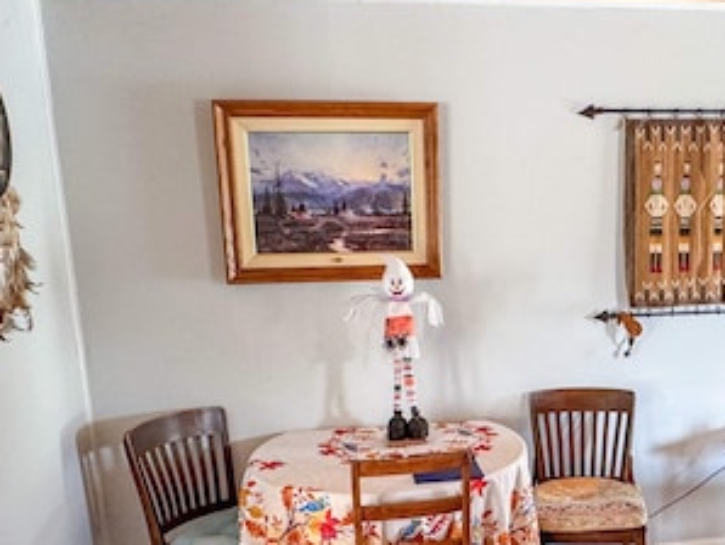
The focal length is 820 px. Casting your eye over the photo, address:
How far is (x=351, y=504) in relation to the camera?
2.58 meters

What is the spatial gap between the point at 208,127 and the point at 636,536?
2241mm

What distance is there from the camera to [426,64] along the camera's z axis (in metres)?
3.33

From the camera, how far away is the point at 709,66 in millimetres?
3324

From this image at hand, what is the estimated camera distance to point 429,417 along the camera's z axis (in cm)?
344

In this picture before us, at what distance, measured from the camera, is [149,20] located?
332cm

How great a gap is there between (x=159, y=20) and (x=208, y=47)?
0.18 meters

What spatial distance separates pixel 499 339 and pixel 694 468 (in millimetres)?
1107

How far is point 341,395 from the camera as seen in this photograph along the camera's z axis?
3430 mm

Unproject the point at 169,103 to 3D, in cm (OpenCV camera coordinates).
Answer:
(-68, -61, 334)

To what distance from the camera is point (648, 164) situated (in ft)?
10.8

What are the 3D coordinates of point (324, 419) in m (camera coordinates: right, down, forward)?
(-0.14, 0.61, 3.42)

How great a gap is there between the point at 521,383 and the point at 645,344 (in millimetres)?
575

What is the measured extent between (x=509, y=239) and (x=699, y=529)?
5.37ft

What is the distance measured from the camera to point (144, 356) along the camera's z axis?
340 centimetres

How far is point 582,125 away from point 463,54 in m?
0.55

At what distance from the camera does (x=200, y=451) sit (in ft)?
10.9

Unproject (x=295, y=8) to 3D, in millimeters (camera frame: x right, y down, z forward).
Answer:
(-219, -971, 3311)
